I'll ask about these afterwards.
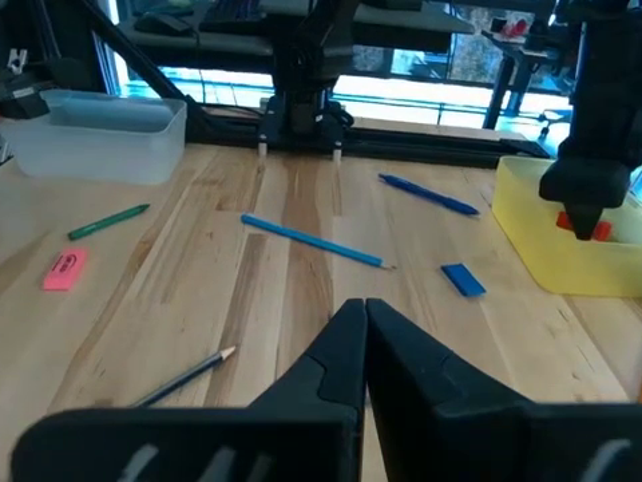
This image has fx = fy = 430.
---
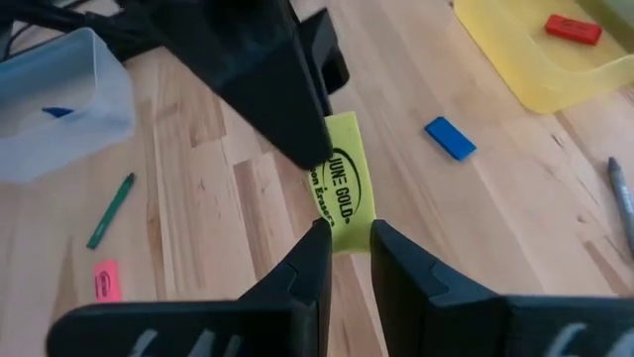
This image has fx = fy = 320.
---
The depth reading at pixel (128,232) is 0.34 m.
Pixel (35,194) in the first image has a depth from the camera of 0.48 m.
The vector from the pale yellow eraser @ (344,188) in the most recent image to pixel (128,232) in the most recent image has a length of 0.31 m.
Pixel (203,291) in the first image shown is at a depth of 0.38 m.
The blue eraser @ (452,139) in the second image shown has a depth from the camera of 0.30 m.
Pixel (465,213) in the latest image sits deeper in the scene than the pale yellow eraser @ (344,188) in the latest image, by 0.16 m.
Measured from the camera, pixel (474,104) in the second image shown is 0.32 m away.
